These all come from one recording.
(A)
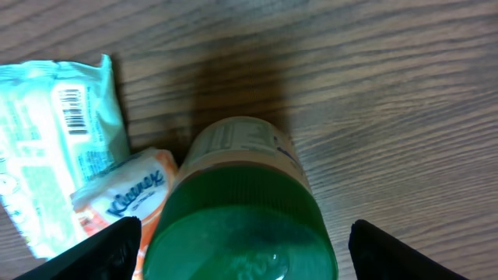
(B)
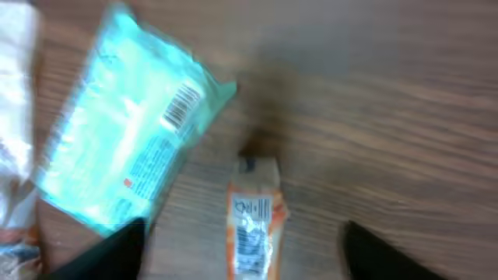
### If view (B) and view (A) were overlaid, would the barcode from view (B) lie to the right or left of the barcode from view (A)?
right

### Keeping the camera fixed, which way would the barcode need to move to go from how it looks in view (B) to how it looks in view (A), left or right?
left

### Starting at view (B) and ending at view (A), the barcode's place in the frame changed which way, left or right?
left

